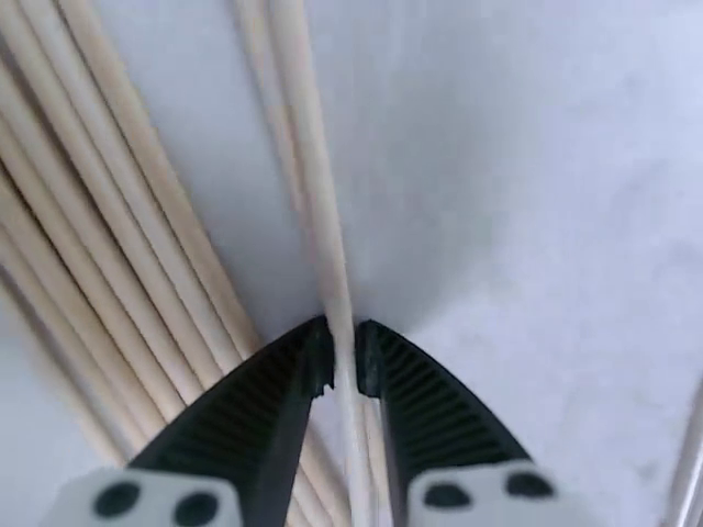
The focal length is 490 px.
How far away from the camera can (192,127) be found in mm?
107

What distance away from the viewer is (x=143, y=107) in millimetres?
104

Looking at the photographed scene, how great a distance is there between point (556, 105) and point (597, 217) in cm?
2.9

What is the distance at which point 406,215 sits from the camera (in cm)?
11.8

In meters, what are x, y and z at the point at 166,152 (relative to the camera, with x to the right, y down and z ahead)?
(-0.042, -0.024, 0.108)

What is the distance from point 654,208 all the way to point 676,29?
0.133ft

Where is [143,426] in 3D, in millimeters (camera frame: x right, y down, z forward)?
(-58, 43, 132)

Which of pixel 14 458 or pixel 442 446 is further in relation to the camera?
pixel 14 458

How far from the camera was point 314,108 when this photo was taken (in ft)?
0.35

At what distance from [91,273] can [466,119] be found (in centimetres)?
9.3

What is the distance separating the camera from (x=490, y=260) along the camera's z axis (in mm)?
123

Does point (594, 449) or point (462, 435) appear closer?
point (462, 435)

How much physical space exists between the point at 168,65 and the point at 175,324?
0.06m

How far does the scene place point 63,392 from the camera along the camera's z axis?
12.5cm

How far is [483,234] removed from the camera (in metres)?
0.12

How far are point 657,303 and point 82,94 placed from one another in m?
0.14

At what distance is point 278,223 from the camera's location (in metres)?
0.12

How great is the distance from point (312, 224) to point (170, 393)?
0.06 meters

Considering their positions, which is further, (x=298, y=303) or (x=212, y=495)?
(x=298, y=303)

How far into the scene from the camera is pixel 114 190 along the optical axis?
10.8cm

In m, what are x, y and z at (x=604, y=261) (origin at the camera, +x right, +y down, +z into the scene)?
(0.061, -0.001, 0.125)
